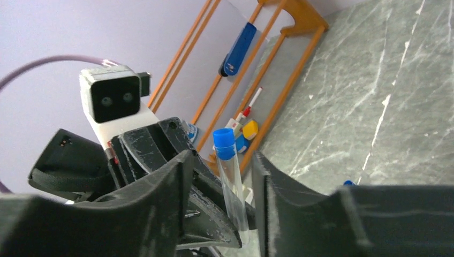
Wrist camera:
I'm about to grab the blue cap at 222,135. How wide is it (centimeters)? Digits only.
1.2

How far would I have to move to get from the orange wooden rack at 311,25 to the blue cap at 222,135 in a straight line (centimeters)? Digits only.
61.4

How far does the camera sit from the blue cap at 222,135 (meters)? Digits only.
0.135

